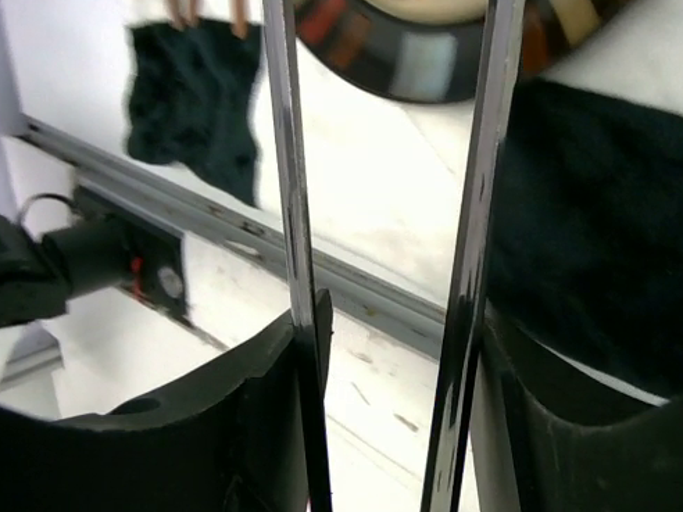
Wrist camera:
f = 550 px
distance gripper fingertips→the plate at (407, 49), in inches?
4.8in from the fingertips.

